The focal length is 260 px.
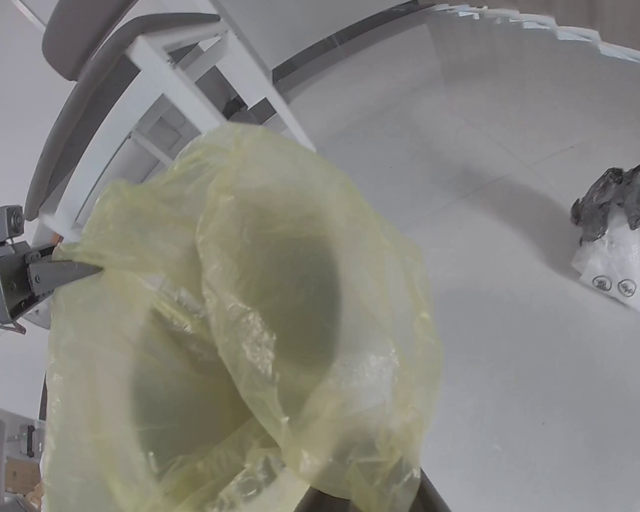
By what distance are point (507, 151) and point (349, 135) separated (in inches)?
16.85

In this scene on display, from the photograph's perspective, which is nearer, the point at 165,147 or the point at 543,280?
the point at 543,280

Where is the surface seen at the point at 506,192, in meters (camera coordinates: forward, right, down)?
(0.349, 0.296, -0.116)

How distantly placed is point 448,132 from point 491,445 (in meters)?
0.582

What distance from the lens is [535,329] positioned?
230 millimetres

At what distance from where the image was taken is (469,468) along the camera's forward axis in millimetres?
191

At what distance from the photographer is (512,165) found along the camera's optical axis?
1.207 ft

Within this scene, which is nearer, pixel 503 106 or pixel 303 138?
pixel 503 106

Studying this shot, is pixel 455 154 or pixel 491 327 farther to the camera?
pixel 455 154

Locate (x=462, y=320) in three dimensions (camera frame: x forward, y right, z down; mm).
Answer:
(290, 183, 81)

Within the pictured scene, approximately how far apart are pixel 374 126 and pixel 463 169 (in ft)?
1.077

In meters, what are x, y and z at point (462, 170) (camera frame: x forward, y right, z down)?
(0.421, 0.255, -0.166)

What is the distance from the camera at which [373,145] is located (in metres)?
0.611

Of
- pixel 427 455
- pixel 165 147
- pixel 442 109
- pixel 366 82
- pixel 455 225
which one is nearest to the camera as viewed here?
pixel 427 455

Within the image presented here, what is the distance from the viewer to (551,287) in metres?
0.242

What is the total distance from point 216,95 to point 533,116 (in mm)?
1548

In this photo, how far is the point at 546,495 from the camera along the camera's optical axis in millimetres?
125

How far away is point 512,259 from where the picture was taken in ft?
0.958

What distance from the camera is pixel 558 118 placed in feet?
1.190

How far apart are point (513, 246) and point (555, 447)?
0.877 ft

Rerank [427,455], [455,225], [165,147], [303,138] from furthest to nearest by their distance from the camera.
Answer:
[165,147] → [303,138] → [455,225] → [427,455]

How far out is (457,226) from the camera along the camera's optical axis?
368 mm

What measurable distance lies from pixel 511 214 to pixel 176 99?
478mm
